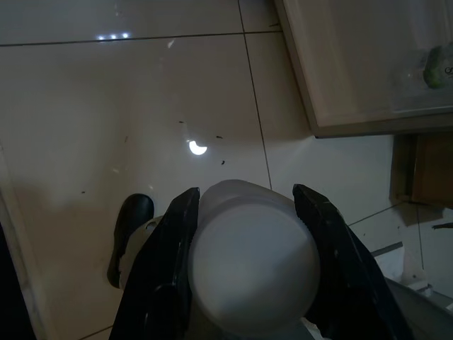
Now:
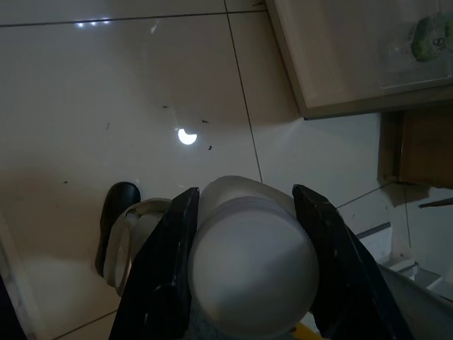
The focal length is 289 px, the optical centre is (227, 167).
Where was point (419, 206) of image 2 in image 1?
[432, 227]
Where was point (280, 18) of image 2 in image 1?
[295, 39]
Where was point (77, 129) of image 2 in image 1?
[96, 143]
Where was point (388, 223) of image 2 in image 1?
[400, 243]
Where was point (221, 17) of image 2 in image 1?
[238, 37]
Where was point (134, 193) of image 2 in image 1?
[148, 205]
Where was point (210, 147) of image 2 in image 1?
[223, 162]
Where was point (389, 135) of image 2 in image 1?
[402, 154]
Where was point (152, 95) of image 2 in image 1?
[169, 111]
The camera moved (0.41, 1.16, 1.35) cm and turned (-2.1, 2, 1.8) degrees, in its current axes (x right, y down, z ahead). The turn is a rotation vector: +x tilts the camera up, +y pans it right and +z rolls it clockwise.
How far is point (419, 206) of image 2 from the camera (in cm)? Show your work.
Same point in image 1: (432, 227)
Lens distortion: small
Without the rotation = (432, 227) rotated by (2.1, -2, -1.8) degrees = (418, 209)
Parallax in y = 209 − 206 = 3 px, too small to triangulate
Estimated depth ≈ 102.2 cm
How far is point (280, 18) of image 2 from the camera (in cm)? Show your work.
Same point in image 1: (295, 39)
Lens distortion: small
Without the rotation = (295, 39) rotated by (2.1, -2, -1.8) degrees = (281, 25)
Parallax in y = 25 − 18 = 7 px, too small to triangulate
Estimated depth ≈ 68.5 cm
